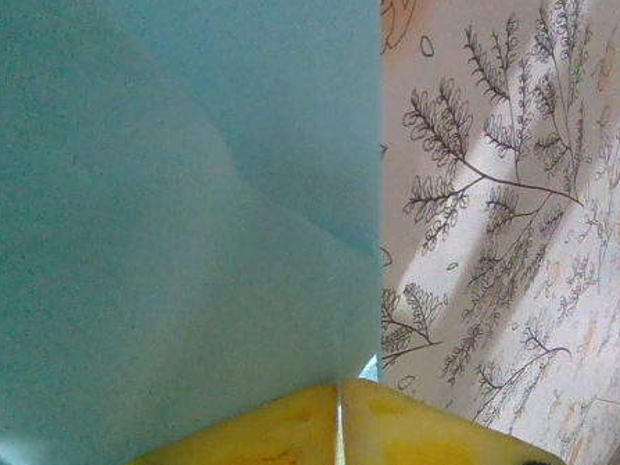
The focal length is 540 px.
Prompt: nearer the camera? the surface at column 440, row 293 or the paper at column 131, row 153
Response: Comparing how far the surface at column 440, row 293 and the paper at column 131, row 153 are from the camera, the nearer is the paper at column 131, row 153.

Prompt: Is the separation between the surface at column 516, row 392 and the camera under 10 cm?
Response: no

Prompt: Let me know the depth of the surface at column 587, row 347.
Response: The distance between the lens and the surface at column 587, row 347 is 25.6 cm.

